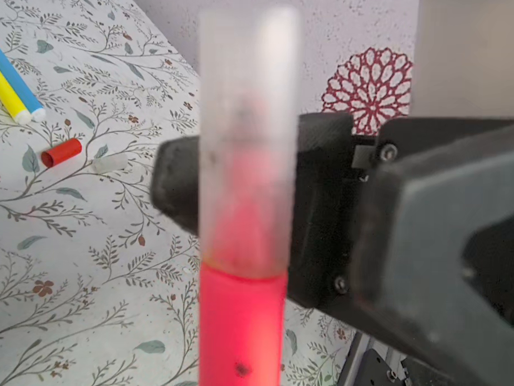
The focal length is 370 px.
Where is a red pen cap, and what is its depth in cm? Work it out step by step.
Position in the image: (67, 149)
Edge pixels: (42, 161), (80, 143)
Span in the image = sqrt((80 - 42)^2 + (161 - 143)^2) = 42 px
Actual span ≈ 3.9 cm
Distance from the camera = focal length * actual span / span in the image = 370 * 3.9 / 42 = 34.4 cm
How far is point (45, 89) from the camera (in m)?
0.418
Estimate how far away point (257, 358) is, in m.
0.061
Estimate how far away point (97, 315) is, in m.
0.295
